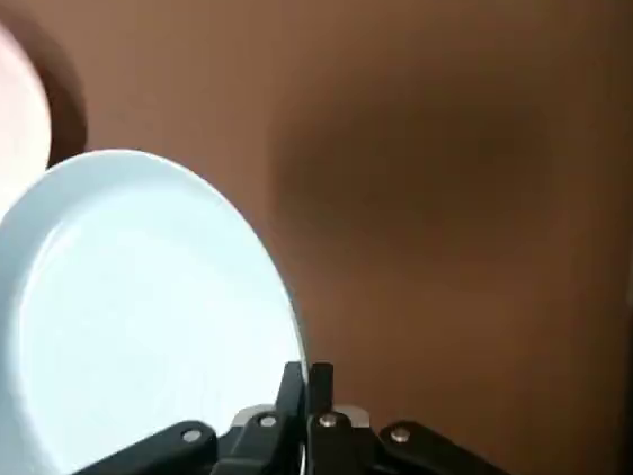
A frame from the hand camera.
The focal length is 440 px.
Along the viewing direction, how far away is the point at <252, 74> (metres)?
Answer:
About 0.354 m
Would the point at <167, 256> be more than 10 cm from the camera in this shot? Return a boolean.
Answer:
True
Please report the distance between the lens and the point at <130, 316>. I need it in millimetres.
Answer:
About 182 mm
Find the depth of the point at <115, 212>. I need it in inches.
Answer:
About 7.0 in
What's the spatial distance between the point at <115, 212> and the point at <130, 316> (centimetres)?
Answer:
About 4.3 cm
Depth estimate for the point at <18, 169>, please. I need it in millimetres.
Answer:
About 349 mm
